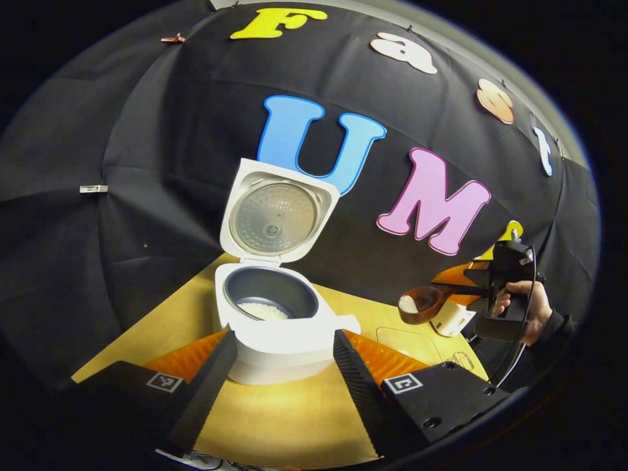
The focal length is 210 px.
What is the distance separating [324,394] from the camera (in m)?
0.32

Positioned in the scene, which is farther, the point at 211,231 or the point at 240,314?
the point at 211,231

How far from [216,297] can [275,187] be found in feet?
0.88

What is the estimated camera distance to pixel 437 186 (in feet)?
1.77

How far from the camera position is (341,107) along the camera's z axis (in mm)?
462

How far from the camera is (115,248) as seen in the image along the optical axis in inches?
18.32

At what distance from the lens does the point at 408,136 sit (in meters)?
0.49

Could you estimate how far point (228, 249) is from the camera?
0.44m

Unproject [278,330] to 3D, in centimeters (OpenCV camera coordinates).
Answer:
(-4.6, 15.0, 26.0)

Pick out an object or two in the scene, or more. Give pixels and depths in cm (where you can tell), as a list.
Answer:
- white rice cooker (287, 337): 25.6 cm
- spoon (423, 304)
- dark inner pot (269, 297): 51.0 cm

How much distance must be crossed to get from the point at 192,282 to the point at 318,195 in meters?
0.46

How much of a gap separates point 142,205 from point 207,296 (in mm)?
412

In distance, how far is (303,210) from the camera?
0.47 metres

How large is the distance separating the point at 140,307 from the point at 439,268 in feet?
3.88

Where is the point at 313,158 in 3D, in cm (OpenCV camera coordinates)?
(0.2, -23.6, 53.3)

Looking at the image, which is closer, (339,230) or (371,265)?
(339,230)

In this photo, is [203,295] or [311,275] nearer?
[203,295]

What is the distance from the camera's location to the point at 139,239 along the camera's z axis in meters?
0.55
